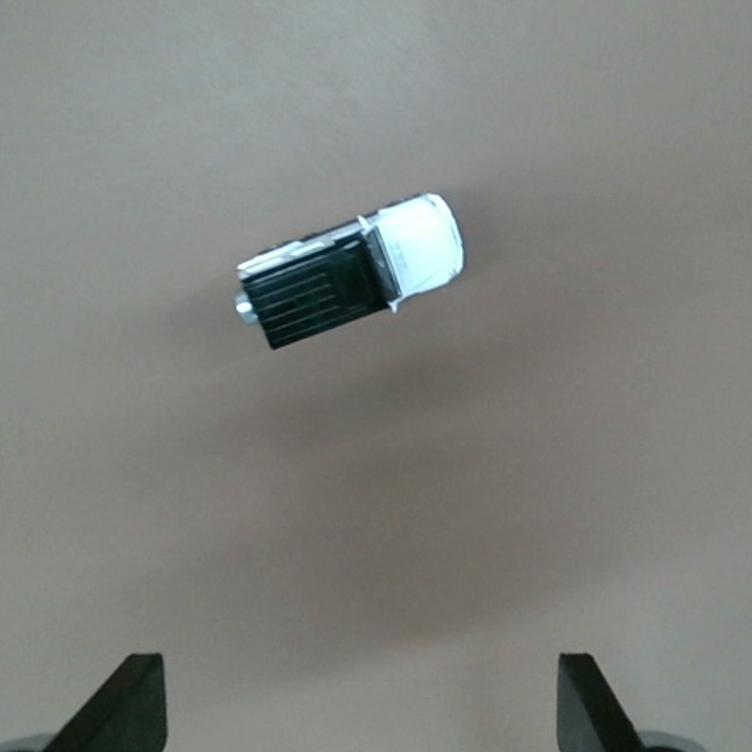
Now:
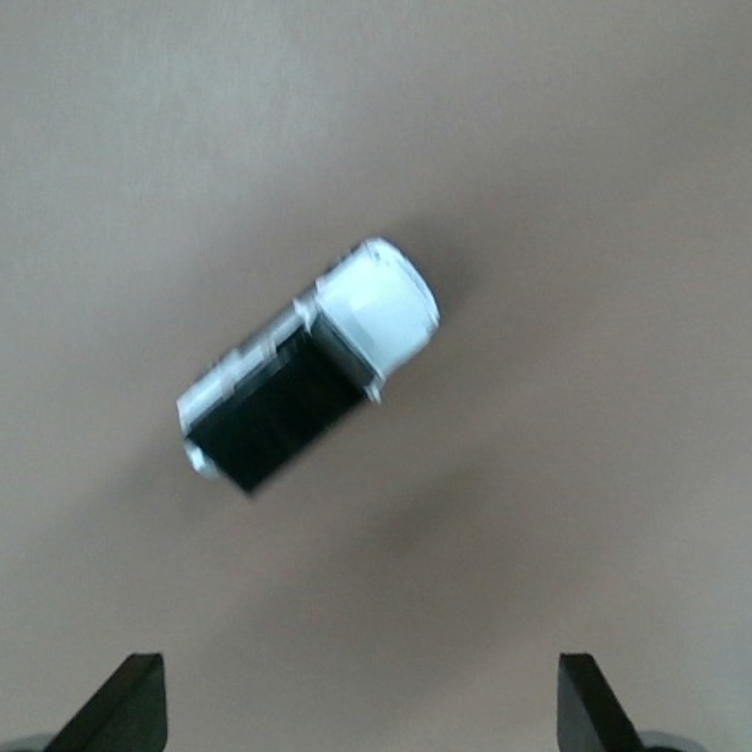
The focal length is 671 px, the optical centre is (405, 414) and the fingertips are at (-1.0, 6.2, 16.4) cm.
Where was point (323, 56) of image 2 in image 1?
[447, 41]
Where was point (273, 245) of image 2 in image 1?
[357, 169]
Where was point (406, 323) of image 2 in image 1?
[435, 262]
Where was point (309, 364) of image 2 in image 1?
[356, 265]
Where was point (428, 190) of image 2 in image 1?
[489, 171]
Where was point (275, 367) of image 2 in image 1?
[329, 259]
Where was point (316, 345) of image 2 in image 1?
[366, 253]
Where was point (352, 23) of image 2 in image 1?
[477, 26]
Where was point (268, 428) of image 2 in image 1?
[306, 304]
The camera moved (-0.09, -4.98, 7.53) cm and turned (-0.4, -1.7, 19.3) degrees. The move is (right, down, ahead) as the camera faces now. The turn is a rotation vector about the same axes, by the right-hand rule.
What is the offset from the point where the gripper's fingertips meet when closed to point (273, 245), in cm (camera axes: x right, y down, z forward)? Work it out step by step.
Match in image 1: (357, 169)
Lens distortion: small
Corrected for the turn = (357, 169) rotated by (0.4, 1.7, -19.3) degrees = (298, 191)
Parallax in y = 191 - 245 = -54 px
Pixels from centre = 191 - 414 = -223 px
Depth = (focal length * move down - pixels from centre * move ahead) / parallax = (671 * (-4.98) - (-223) * 7.53) / (-54) = (-3341.58 - (-1679.19)) / (-54) = -1662.39 / (-54) = 30.8 cm
Right of the camera = (x - centre x) * depth / focal length = (273 - 405) * 30.8 / 671 = -6.1 cm
Down from the camera = (y - centre y) * depth / focal length = (245 - 414) * 30.8 / 671 = -7.8 cm
Offset = (right, down, depth) - fingertips = (-6.1, -7.8, 30.8) - (-1.0, 6.2, 16.4) = (-5.1, -14.0, 14.4) cm
Between the fingers? no
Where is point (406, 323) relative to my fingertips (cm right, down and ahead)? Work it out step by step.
Match in image 1: (435, 262)
Lens distortion: small
Corrected for the turn = (435, 262) rotated by (0.4, 1.7, -19.3) degrees = (402, 252)
Parallax in y = 252 - 323 = -71 px
Pixels from centre = 252 - 414 = -162 px
Depth = (focal length * move down - pixels from centre * move ahead) / parallax = (671 * (-4.98) - (-162) * 7.53) / (-71) = (-3341.58 - (-1219.86)) / (-71) = -2121.72 / (-71) = 29.9 cm
Right of the camera = (x - centre x) * depth / focal length = (406 - 405) * 29.9 / 671 = 0.0 cm
Down from the camera = (y - centre y) * depth / focal length = (323 - 414) * 29.9 / 671 = -4.1 cm
Offset = (right, down, depth) - fingertips = (0.0, -4.1, 29.9) - (-1.0, 6.2, 16.4) = (1.0, -10.3, 13.5) cm
Between the fingers? no
